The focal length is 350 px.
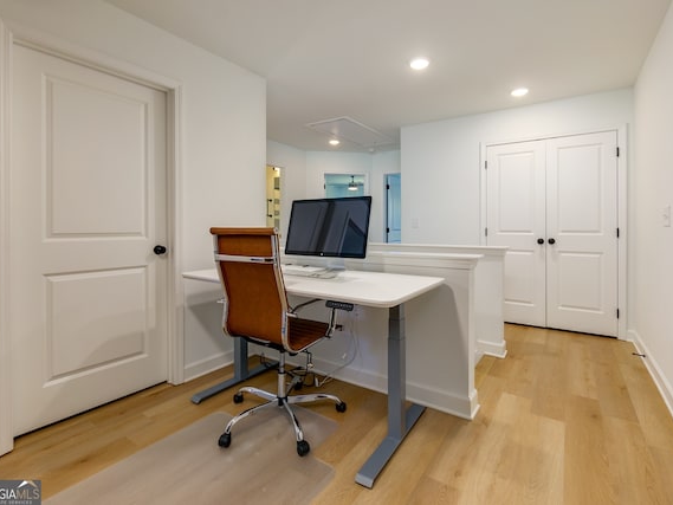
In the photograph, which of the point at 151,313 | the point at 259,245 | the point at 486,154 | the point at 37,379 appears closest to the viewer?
the point at 259,245

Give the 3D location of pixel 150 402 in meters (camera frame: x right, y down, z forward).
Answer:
(-1.12, 0.91, 2.13)

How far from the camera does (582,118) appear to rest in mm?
3318

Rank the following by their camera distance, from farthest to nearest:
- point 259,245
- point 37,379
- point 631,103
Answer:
point 631,103 > point 37,379 > point 259,245

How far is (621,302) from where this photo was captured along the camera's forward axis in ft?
10.4

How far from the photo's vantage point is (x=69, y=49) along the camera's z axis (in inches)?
72.6

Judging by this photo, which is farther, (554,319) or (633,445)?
(554,319)

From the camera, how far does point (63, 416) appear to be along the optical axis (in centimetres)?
194

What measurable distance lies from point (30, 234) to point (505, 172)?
3985 millimetres

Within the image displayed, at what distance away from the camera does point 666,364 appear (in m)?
2.07

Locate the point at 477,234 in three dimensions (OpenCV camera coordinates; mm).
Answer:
(1615, -203, 3956)

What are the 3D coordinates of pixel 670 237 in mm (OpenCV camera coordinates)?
(1950, -90, 1993)

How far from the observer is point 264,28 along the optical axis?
2261 mm

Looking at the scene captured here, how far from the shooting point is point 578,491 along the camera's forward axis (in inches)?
52.4

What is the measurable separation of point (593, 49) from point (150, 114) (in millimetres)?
3102

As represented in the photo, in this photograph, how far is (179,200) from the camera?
2.34 meters

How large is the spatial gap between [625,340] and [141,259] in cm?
408

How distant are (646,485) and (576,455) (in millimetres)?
241

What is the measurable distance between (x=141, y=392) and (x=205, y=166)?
1.57 m

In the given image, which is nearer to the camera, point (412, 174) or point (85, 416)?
point (85, 416)

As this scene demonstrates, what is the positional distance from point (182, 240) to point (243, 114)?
114 centimetres

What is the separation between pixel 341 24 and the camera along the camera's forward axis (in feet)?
7.23

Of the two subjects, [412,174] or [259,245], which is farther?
[412,174]
